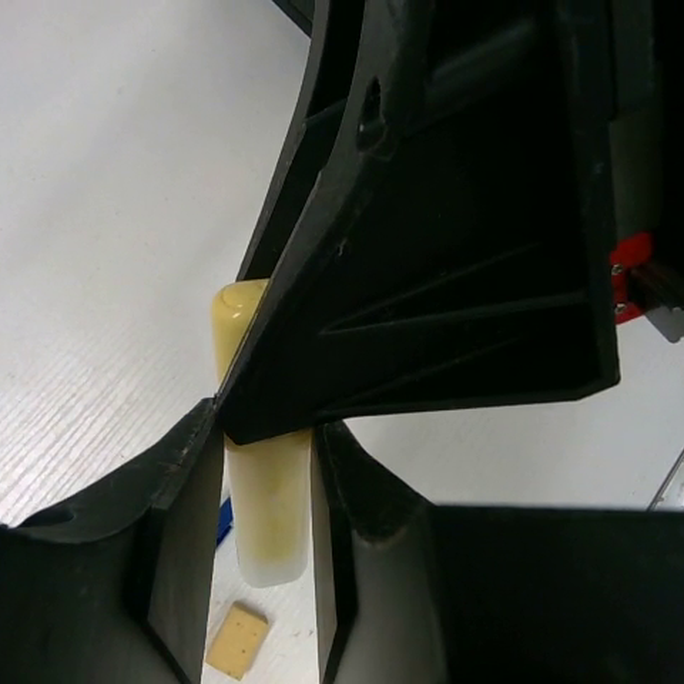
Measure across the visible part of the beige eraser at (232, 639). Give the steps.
Real span ≈ 2.3 cm
Endpoints: (219, 632), (256, 652)
Span in pixels = √((256 - 219)² + (652 - 632)²) = 42 px
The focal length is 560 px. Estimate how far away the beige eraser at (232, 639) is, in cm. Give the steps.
Depth = focal length · real span / span in pixels = 560 · 2.3 / 42 = 30.7 cm
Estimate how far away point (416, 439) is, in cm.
33.3
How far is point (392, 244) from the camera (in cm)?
9.3
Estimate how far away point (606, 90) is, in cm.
6.6
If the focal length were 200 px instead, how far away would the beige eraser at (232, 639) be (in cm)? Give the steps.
Depth = focal length · real span / span in pixels = 200 · 2.3 / 42 = 11.0 cm
